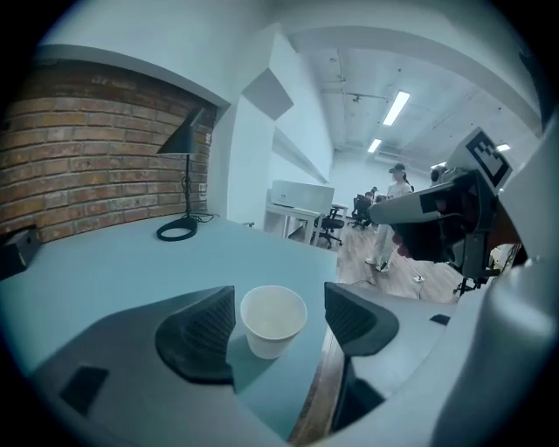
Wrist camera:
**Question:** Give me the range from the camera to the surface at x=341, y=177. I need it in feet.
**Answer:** 16.6 feet

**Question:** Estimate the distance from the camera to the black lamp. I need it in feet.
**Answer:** 1.1 feet

